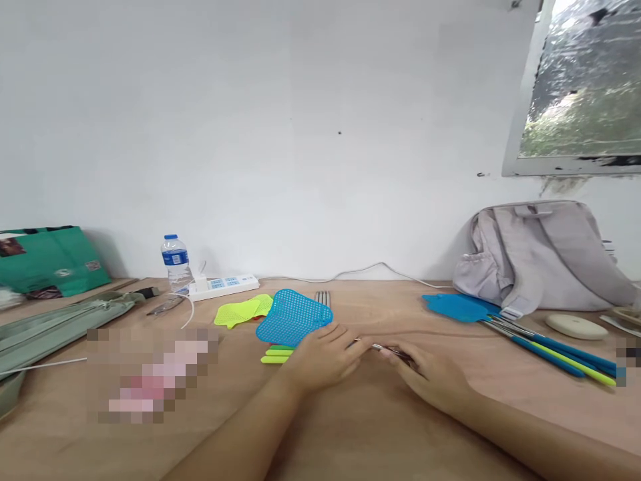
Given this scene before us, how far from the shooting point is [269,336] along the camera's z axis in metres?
0.310

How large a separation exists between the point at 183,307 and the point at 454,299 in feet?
2.387

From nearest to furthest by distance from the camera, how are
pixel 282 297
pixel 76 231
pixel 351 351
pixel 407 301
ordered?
pixel 351 351 → pixel 282 297 → pixel 407 301 → pixel 76 231

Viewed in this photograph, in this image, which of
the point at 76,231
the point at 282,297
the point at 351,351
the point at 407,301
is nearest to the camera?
the point at 351,351

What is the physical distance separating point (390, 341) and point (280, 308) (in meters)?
0.175

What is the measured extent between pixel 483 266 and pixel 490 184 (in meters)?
0.329

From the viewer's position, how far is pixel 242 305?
538mm

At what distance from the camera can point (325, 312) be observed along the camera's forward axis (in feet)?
1.051

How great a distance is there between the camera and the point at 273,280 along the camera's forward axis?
2.358 ft

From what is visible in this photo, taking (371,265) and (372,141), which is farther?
(371,265)

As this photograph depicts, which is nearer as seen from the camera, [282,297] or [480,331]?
[282,297]

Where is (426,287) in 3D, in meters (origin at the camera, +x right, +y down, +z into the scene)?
(0.327, 0.194, 0.676)

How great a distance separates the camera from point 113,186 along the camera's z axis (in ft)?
2.179

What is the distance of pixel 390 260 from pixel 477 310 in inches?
10.86

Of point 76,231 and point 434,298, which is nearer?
point 434,298

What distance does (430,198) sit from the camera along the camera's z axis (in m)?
0.678

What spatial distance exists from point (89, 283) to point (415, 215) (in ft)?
3.597

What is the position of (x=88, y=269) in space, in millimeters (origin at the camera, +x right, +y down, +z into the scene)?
(-766, 127, 659)

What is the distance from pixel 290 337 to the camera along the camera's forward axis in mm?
310

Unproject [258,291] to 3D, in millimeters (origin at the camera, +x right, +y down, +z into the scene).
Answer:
(-190, 204, 636)

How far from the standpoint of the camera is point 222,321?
0.468 m

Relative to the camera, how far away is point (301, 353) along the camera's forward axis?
0.280 m

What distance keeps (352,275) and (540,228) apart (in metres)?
0.546
